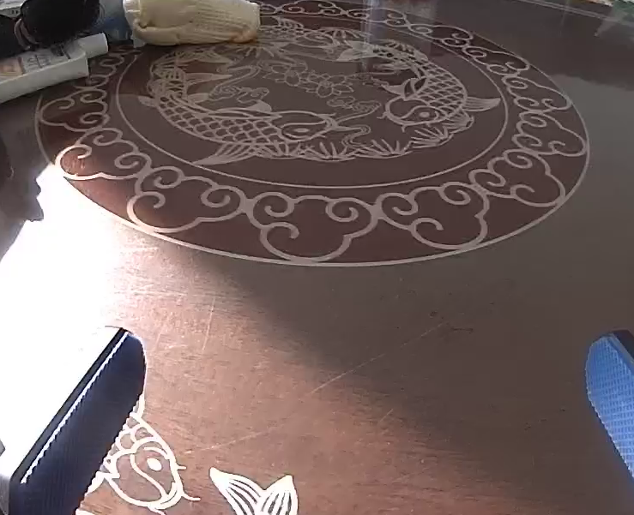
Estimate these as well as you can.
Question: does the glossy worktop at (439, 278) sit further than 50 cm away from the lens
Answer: no

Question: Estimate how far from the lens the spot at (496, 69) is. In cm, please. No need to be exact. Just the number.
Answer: 36

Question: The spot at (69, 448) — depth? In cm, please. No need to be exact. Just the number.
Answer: 8

